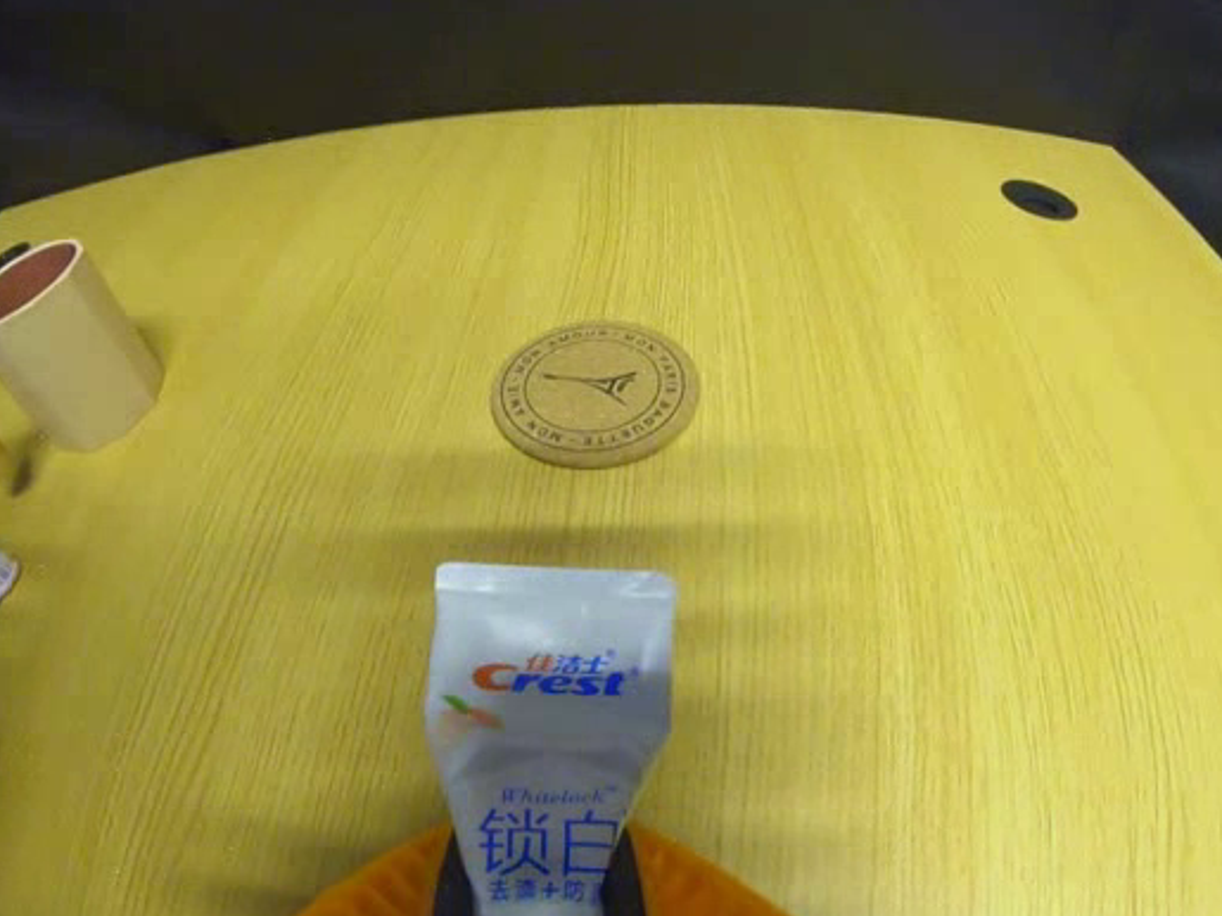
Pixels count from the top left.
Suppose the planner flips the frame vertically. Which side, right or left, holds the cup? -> left
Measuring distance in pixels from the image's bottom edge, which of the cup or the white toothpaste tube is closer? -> the white toothpaste tube
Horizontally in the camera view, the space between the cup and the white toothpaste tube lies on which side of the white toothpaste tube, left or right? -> left
